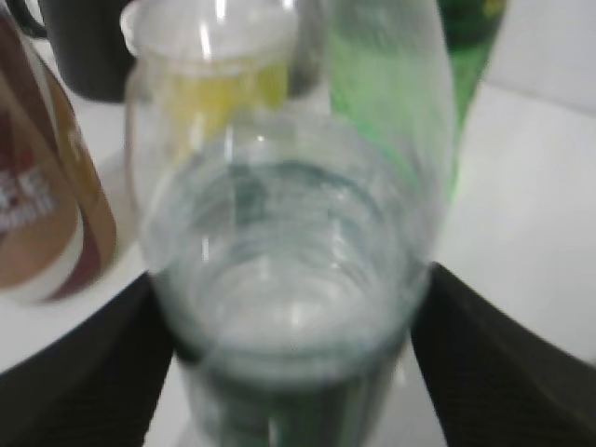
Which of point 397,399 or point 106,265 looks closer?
point 397,399

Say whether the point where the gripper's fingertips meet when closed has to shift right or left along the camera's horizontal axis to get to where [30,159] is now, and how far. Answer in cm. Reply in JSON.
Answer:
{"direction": "left", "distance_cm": 8.5}

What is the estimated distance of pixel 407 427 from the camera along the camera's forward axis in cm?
14.7

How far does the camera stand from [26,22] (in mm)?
322

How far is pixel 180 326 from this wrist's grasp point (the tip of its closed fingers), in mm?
32

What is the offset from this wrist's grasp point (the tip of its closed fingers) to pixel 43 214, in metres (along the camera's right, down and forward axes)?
(-0.087, -0.023, 0.037)

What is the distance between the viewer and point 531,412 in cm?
6.4

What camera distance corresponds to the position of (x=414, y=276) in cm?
19.2

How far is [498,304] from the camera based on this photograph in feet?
0.60

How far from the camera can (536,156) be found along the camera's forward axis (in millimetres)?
257

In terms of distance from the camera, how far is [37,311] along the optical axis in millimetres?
180

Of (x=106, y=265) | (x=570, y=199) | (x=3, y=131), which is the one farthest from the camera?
(x=570, y=199)

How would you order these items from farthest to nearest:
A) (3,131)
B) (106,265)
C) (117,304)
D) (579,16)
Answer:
1. (579,16)
2. (106,265)
3. (3,131)
4. (117,304)

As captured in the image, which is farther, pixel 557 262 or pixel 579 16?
pixel 579 16

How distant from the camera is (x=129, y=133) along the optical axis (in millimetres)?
267

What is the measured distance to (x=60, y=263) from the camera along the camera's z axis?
17.2cm

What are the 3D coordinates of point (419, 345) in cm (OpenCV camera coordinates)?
(3.0, 3.5, 11.5)

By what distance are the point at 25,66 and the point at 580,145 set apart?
0.28 meters

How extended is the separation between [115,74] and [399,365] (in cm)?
23.1

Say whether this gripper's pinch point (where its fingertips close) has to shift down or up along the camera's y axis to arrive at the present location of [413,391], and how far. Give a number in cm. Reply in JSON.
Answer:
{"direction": "down", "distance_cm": 3.7}

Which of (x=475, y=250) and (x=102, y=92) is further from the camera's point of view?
(x=102, y=92)

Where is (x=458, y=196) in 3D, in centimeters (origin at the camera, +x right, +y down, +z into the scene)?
(8.0, -0.5, 23.2)

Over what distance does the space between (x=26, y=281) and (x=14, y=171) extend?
0.05 metres

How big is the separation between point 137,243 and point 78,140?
0.06m

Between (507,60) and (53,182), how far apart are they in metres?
0.28

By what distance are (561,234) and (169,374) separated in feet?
0.59

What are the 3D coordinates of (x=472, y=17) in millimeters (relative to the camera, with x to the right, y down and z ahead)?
(50, -55, 134)
